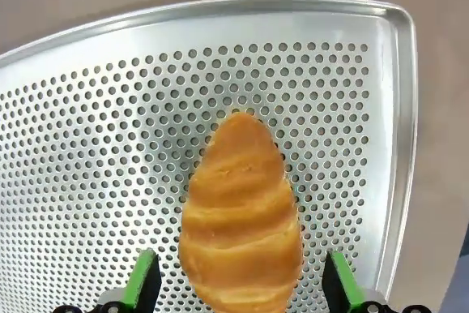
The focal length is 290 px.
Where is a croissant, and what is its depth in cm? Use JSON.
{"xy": [240, 209], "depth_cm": 13.9}
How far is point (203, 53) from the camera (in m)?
0.150
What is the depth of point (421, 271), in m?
0.209
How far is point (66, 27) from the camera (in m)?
0.141
